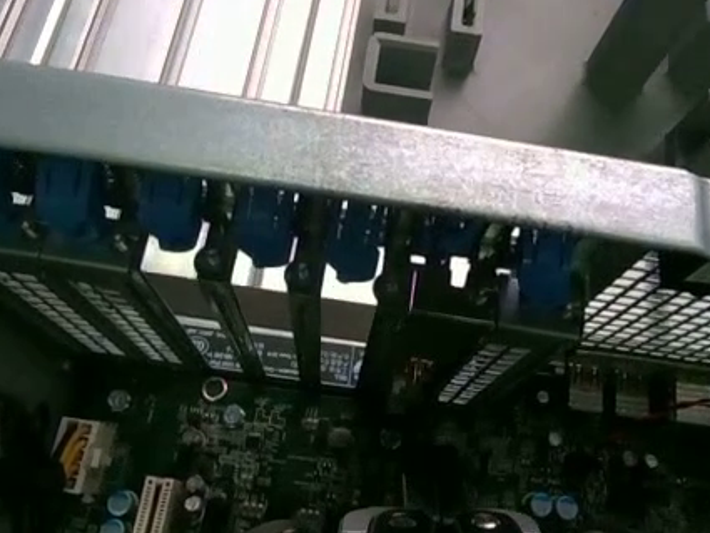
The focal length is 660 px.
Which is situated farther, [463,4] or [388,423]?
[463,4]

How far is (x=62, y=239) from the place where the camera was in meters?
0.15

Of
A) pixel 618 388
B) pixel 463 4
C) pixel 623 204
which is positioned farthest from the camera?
pixel 463 4

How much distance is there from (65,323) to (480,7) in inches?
8.85

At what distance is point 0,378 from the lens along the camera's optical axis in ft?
0.64

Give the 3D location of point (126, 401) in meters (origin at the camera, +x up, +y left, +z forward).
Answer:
(-0.049, 0.082, 0.242)

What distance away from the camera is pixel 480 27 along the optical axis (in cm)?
29.9

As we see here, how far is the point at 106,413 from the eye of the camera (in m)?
0.24

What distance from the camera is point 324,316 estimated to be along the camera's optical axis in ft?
0.57

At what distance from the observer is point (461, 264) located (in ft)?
0.49

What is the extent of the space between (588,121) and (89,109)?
0.858 ft

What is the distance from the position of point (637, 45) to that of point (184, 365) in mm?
239

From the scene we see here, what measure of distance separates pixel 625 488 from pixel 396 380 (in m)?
0.10

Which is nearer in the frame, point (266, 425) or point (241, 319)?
point (241, 319)

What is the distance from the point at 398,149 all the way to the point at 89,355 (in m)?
0.17

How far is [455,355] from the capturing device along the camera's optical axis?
0.572ft

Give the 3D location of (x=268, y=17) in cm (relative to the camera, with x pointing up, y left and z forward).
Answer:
(12.5, 4.3, 33.4)

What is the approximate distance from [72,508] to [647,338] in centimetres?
19.9

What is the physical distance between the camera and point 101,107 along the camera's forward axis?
11.3cm

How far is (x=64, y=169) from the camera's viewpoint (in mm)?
137

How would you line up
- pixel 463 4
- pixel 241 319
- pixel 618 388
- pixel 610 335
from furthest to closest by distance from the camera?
pixel 463 4 → pixel 618 388 → pixel 610 335 → pixel 241 319

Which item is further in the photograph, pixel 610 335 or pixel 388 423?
pixel 388 423

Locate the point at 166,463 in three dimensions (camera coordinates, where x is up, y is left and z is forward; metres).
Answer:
(-0.069, 0.066, 0.235)
